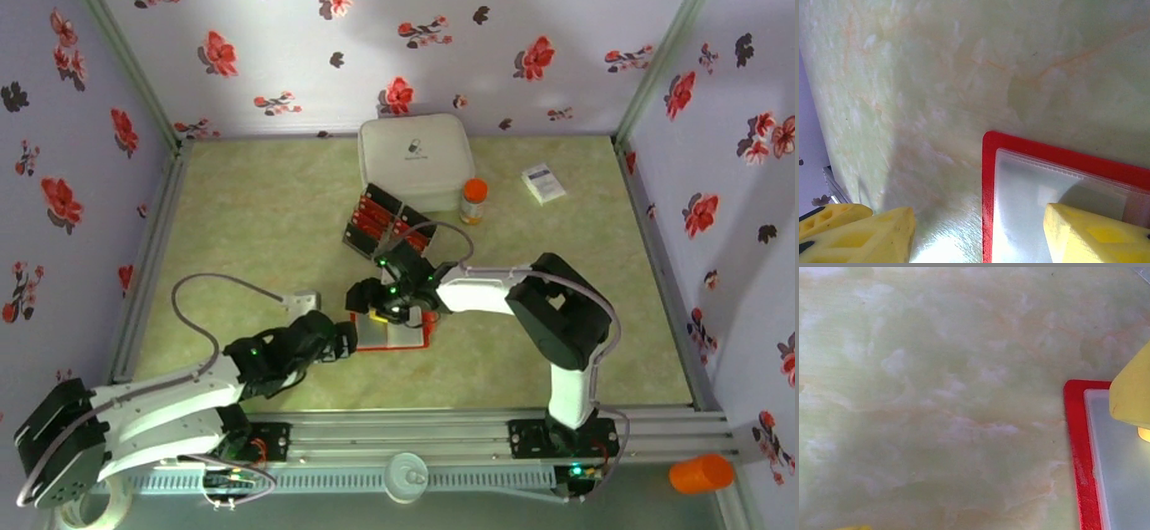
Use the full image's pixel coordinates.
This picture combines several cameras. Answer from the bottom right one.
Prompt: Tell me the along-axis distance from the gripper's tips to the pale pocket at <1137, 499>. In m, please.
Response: 0.057 meters

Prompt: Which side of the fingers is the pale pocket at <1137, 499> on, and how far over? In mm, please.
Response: 65 millimeters right

